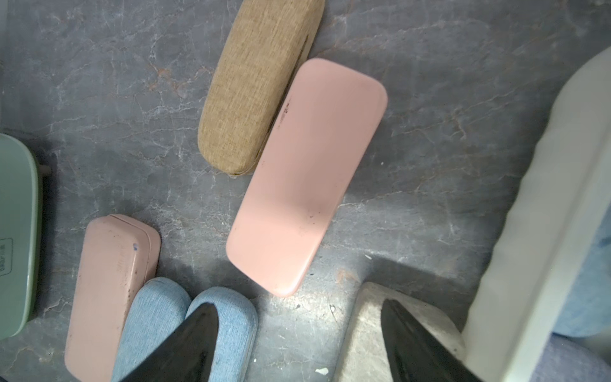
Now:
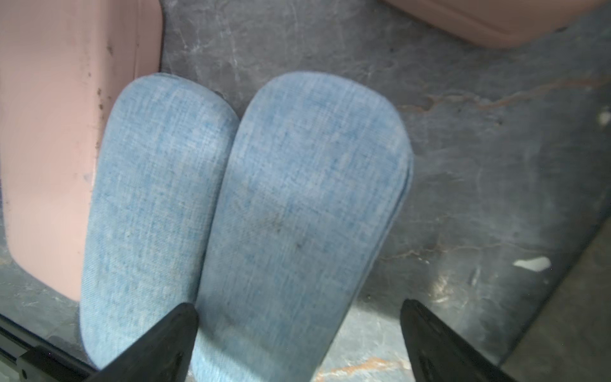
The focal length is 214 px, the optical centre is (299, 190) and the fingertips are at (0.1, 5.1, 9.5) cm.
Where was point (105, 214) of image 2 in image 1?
[126, 350]
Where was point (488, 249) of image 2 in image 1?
[304, 363]
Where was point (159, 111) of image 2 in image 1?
[153, 306]
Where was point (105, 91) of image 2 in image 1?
[131, 289]
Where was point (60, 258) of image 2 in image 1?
[95, 367]
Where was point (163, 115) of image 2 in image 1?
[154, 308]
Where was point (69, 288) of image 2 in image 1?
out of view
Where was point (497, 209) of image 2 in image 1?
[304, 344]
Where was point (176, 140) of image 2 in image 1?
[158, 320]
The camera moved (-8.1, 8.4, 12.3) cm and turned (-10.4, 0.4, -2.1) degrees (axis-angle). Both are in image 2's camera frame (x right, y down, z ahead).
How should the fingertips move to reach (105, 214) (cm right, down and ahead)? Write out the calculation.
Match in image 1: (126, 350)
Lens distortion: small, but non-square pixels can throw off triangulation
Depth by eye ≈ 9.3 cm
Right of the camera = (x - centre x) × depth / focal length = (105 - 299) × 9.3 / 214 = -8.4 cm
Down from the camera = (y - centre y) × depth / focal length = (214 - 190) × 9.3 / 214 = 1.0 cm
Offset = (right, down, depth) - fingertips = (-8.4, 1.0, 9.3) - (0.1, 5.1, 9.5) = (-8.5, -4.1, -0.2) cm
Between the fingers? no
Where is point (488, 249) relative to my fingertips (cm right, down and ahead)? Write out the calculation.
Match in image 1: (304, 363)
Lens distortion: small
Corrected for the turn = (304, 363) rotated by (10.4, -0.4, 2.1) degrees = (297, 306)
Parallax in x = 297 - 488 = -191 px
Pixels from centre = 297 - 299 = -2 px
Depth = (focal length × move right - pixels from centre × move ahead) / parallax = (214 × (-8.1) - (-2) × 12.3) / (-191) = (-1733.4 - (-24.6)) / (-191) = -1708.8 / (-191) = 8.9 cm
Right of the camera ≈ 7.9 cm
Down from the camera ≈ 2.3 cm
Offset = (right, down, depth) - fingertips = (7.9, 2.3, 8.9) - (0.1, 5.1, 9.5) = (7.8, -2.8, -0.6) cm
Between the fingers? no
